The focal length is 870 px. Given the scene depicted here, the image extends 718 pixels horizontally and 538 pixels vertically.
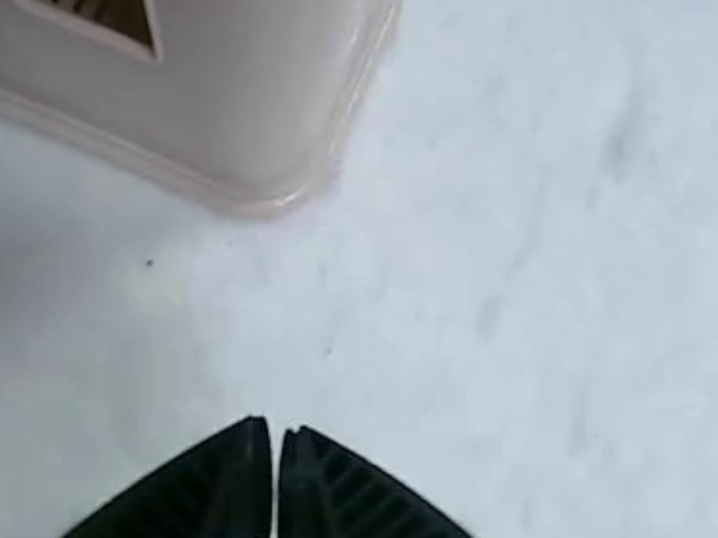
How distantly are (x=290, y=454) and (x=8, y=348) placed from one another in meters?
0.08

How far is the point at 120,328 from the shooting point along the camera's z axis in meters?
0.18

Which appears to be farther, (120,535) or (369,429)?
(369,429)

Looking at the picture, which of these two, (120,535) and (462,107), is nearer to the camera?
(120,535)

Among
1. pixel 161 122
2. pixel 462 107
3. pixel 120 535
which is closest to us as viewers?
pixel 120 535

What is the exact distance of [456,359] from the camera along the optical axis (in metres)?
0.19

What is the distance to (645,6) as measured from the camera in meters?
0.22

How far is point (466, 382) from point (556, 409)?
0.02 m

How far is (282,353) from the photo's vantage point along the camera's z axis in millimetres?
186

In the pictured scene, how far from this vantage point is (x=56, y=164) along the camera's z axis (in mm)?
188

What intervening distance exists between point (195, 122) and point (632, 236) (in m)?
0.10

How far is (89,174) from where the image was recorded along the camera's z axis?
0.619 feet

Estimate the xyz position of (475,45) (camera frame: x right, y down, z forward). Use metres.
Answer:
(0.027, -0.051, 0.209)

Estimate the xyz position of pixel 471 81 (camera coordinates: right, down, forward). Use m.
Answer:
(0.026, -0.043, 0.207)

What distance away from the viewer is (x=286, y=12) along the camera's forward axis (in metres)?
0.12

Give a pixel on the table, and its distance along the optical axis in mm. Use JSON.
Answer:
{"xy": [622, 166], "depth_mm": 207}

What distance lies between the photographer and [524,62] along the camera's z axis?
0.687 feet
